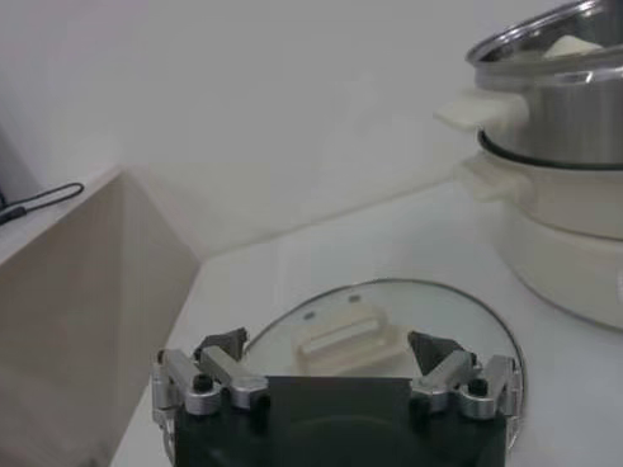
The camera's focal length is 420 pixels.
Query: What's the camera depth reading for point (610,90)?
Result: approximately 242 millimeters
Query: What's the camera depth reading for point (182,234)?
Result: approximately 719 millimeters
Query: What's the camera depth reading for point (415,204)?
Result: approximately 631 millimeters
